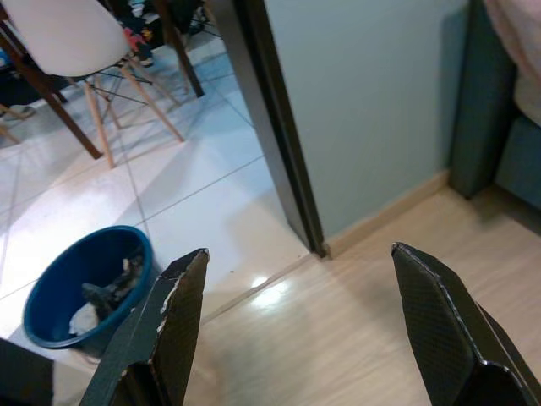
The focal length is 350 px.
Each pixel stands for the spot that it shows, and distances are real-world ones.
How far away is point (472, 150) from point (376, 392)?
1.969ft

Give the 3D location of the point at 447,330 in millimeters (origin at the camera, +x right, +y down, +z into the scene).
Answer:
(38, 28, 77)

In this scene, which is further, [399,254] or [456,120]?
[456,120]

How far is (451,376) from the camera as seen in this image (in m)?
0.076

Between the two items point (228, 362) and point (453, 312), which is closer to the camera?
point (453, 312)

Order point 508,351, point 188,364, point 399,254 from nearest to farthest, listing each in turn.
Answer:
point 508,351 < point 188,364 < point 399,254

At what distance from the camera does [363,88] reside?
0.685m

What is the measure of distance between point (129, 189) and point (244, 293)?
0.695 m

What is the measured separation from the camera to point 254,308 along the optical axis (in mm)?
902

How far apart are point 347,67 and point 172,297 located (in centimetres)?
63.9

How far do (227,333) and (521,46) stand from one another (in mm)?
838

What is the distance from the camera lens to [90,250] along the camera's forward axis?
0.837 metres

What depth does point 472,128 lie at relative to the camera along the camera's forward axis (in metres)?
0.820

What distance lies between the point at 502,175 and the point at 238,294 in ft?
2.390

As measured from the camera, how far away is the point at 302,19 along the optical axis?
1.786ft

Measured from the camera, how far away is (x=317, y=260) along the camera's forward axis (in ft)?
3.133

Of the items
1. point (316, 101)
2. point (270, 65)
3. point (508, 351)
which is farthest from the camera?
point (316, 101)

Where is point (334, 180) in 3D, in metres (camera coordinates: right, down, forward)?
(0.137, -0.051, 0.802)

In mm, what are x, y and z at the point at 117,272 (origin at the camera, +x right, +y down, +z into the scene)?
(-399, 177, 879)

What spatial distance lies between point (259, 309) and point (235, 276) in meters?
0.129

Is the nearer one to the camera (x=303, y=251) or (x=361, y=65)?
(x=361, y=65)

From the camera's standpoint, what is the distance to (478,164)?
2.829ft

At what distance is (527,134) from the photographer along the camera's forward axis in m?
0.748
